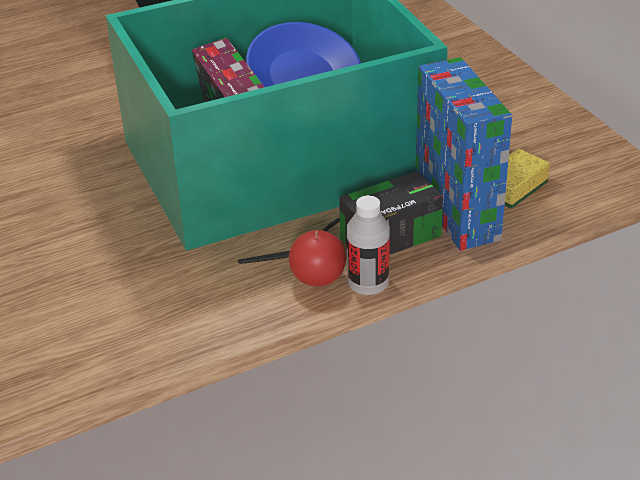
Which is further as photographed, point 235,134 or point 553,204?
point 553,204

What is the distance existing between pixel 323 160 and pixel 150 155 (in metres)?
0.251

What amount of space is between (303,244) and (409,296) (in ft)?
0.516

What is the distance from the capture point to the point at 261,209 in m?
1.658

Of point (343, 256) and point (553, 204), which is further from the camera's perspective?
point (553, 204)

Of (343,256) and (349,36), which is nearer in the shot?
(343,256)

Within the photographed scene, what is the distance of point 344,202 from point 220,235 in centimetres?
18.5

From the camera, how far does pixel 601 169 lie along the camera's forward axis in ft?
5.802

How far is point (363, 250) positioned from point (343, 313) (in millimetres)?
88

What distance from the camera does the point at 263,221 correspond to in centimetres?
167.2

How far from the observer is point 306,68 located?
1764mm

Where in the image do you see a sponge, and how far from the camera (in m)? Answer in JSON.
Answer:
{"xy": [524, 176], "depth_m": 1.700}

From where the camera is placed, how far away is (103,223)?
1699 millimetres

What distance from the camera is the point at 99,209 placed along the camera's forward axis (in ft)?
5.659

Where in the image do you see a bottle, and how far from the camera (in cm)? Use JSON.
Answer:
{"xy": [368, 248], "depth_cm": 151.4}

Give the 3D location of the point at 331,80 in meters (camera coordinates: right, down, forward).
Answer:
(0.015, -0.212, 1.578)

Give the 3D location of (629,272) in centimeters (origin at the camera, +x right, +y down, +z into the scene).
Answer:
(66.7, 7.0, 255.7)

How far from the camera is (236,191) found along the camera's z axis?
162.1 centimetres

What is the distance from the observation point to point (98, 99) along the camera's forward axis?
77.13 inches
